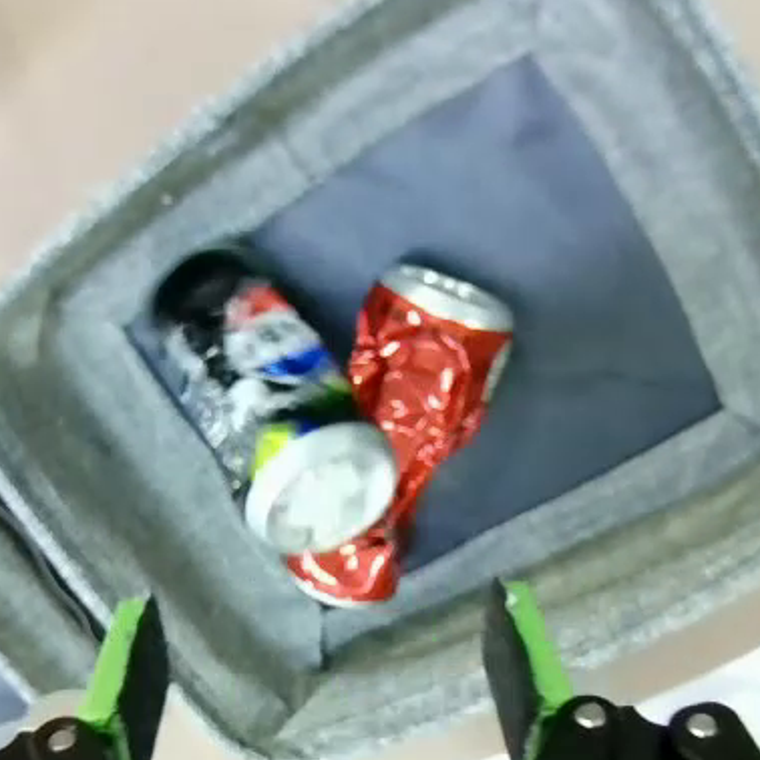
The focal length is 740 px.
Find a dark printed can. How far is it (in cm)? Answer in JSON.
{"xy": [254, 376], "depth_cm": 25.4}
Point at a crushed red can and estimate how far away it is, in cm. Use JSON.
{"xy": [433, 340], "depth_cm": 24.3}
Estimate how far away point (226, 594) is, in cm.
33.6
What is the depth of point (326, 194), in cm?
27.5
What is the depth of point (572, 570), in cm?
28.2
